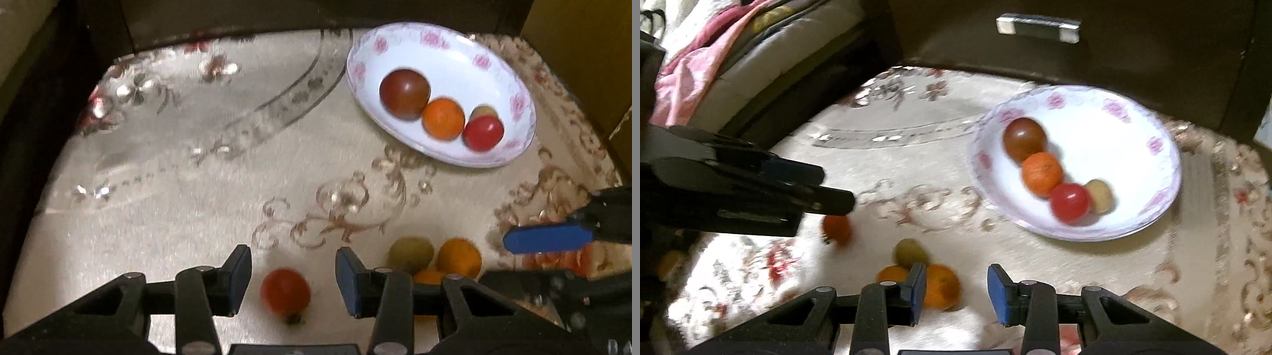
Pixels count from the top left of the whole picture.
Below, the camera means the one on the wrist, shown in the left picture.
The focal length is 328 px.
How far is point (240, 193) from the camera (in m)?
0.226
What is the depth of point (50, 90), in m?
0.240
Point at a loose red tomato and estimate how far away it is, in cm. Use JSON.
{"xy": [285, 295], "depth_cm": 16.7}
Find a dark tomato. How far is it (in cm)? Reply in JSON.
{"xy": [404, 93], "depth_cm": 23.4}
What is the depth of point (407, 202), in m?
0.225
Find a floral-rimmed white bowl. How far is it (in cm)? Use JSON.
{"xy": [506, 66], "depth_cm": 26.3}
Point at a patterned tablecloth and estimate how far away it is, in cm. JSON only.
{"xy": [185, 189], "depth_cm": 22.6}
